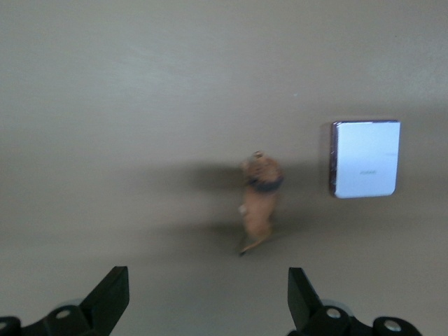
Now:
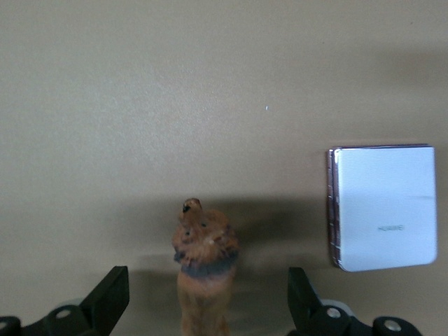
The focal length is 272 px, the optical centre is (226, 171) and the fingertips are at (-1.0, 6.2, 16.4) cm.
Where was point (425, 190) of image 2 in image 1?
[392, 150]
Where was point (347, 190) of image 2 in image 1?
[343, 149]
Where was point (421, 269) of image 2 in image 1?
[385, 200]
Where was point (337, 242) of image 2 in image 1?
[334, 181]
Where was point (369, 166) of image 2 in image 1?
[358, 134]
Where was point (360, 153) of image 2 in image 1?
[353, 126]
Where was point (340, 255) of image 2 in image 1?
[336, 188]
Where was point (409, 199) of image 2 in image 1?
[381, 155]
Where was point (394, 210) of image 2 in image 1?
[371, 161]
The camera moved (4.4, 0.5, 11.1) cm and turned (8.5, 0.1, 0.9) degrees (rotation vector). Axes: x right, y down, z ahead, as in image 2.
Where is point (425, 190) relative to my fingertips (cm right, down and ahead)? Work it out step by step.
Match in image 1: (392, 150)
Lens distortion: small
With the camera's turn undone = (392, 150) rotated by (-8.5, -0.1, -0.9) degrees = (391, 188)
Parallax in x = 391 - 425 = -34 px
Pixels from centre = 391 - 226 = 165 px
Depth = (focal length * move right - pixels from centre * move ahead) / parallax = (272 * 4.4 - 165 * 11.1) / (-34) = (1196.8 - 1831.5) / (-34) = -634.7 / (-34) = 18.7 cm
Right of the camera: about 13.8 cm
Down from the camera: about 1.4 cm
From the fingertips = (right, down, depth) - fingertips = (13.8, 1.4, 18.7) - (-1.0, 6.2, 16.4) = (14.8, -4.8, 2.3) cm
Between the fingers? no
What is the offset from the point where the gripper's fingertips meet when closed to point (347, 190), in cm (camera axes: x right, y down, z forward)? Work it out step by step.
Match in image 1: (343, 149)
Lens distortion: small
With the camera's turn undone = (343, 149) rotated by (-8.5, -0.1, -0.9) degrees = (342, 188)
Parallax in x = 342 - 347 = -5 px, too small to triangulate
Depth: about 17.9 cm
Right of the camera = (x - centre x) * depth / focal length = (347 - 226) * 17.9 / 272 = 8.0 cm
Down from the camera = (y - centre y) * depth / focal length = (190 - 171) * 17.9 / 272 = 1.3 cm
From the fingertips = (right, down, depth) - fingertips = (8.0, 1.3, 17.9) - (-1.0, 6.2, 16.4) = (9.0, -4.9, 1.5) cm
Between the fingers? no
